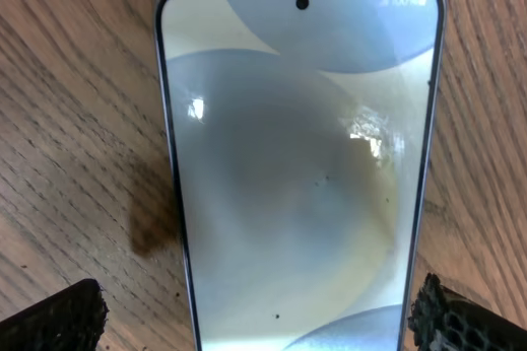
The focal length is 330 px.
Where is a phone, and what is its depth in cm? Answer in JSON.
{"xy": [299, 79], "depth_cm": 9.0}
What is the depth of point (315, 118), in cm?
9.4
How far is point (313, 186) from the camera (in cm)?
10.0
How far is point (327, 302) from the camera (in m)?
0.114
